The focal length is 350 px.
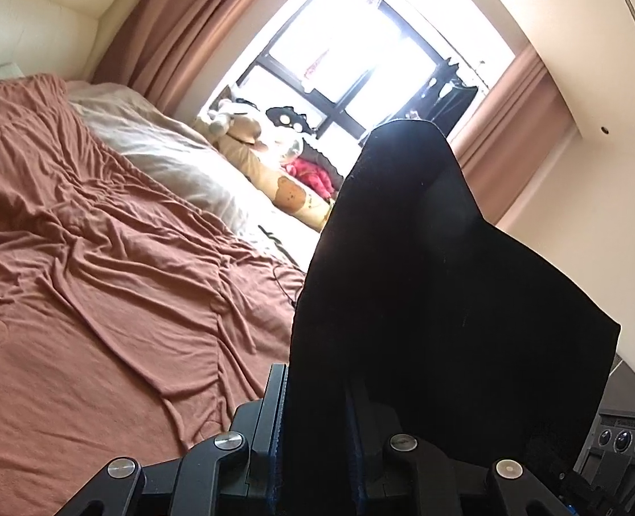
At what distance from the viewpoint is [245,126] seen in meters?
1.70

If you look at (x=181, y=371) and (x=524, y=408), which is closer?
(x=524, y=408)

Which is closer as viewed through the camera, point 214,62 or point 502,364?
point 502,364

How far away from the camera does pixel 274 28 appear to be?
155.2cm

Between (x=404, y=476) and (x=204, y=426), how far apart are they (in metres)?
0.50

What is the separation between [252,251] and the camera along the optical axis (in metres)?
1.13

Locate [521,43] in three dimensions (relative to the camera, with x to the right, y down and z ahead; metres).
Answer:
(1.326, -1.413, 1.667)

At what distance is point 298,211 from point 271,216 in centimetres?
35.6

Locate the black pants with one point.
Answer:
(429,297)

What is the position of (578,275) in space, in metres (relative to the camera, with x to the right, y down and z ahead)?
(1.544, 0.081, 1.646)

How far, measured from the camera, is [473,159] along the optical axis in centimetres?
186.1

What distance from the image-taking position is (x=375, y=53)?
2.04m

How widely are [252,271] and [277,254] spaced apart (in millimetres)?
264

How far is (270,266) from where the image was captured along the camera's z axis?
1145mm

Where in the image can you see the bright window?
(367, 52)

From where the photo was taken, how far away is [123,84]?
1300 mm

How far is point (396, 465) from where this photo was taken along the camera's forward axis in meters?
0.07

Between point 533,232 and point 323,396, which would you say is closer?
point 323,396

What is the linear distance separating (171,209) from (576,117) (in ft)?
8.52
